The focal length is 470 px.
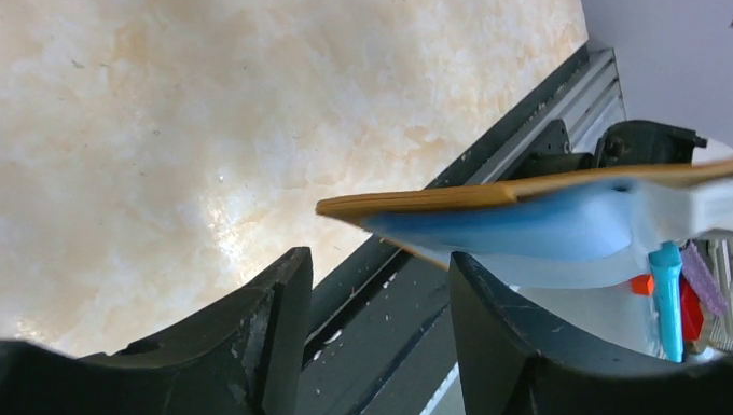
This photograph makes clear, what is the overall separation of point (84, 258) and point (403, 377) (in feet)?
0.81

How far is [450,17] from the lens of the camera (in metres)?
0.41

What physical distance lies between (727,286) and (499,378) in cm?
136.0

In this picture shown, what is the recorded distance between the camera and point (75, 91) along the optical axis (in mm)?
220

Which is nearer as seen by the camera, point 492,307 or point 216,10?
point 492,307

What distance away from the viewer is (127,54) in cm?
23.5

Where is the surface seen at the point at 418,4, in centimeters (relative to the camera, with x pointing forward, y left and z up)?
(38.1, -4.3, 16.8)

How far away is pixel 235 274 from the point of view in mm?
279

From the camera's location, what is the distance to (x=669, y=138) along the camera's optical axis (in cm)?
38.8

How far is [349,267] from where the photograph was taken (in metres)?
0.34

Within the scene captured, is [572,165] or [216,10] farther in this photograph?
[572,165]

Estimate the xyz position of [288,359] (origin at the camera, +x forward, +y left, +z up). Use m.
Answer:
(0.115, 0.019, -0.037)

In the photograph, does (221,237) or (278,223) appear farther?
(278,223)

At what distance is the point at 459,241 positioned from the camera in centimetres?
13.4

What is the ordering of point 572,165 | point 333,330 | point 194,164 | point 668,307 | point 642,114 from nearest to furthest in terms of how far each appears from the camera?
1. point 194,164
2. point 333,330
3. point 572,165
4. point 642,114
5. point 668,307

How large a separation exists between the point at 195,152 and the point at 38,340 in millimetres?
116

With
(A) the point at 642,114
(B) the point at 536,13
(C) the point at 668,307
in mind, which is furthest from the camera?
(C) the point at 668,307

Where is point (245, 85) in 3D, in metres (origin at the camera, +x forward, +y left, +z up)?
(0.279, 0.072, 0.073)

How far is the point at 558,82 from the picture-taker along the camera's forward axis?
56.2 centimetres

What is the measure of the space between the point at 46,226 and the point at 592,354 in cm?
23.1

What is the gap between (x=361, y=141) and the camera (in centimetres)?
34.3

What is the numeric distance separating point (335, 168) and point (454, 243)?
0.660 ft

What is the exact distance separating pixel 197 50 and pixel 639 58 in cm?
63.4
